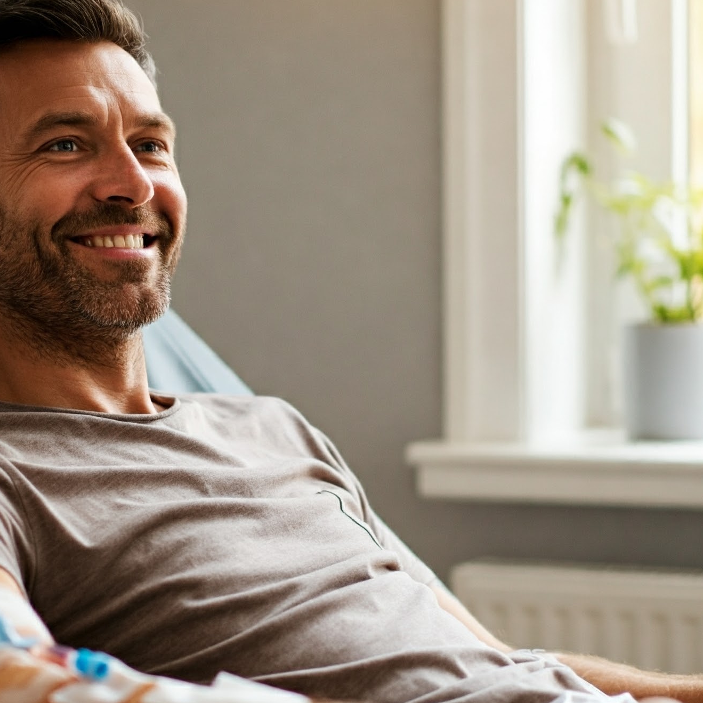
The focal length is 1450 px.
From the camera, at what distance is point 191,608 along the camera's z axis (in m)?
1.18

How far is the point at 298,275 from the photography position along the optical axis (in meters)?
2.29

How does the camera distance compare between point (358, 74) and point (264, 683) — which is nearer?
point (264, 683)

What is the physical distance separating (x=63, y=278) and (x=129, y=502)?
26 cm

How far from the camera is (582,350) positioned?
2388 millimetres

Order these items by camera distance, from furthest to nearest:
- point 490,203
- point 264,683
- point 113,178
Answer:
point 490,203, point 113,178, point 264,683

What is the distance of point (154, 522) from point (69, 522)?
76 millimetres

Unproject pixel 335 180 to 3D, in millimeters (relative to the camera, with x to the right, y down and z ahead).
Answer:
(-25, -264, 2259)

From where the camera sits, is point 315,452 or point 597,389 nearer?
point 315,452

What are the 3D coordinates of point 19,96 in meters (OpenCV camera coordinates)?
(-0.33, -0.25, 1.42)

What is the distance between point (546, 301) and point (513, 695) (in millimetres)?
1116

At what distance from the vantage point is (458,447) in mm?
2155

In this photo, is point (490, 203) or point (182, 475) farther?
point (490, 203)

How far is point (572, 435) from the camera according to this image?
227 cm

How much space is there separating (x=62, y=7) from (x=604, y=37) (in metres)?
1.14

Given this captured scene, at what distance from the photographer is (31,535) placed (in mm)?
1167

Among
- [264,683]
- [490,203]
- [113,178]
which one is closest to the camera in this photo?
[264,683]

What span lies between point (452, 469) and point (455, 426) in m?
0.08

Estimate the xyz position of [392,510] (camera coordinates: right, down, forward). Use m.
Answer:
(0.06, 0.25, 2.26)

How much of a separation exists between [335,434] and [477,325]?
0.29 m

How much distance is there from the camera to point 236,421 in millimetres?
1526

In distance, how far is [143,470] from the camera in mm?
1290

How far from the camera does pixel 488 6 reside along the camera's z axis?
214 cm
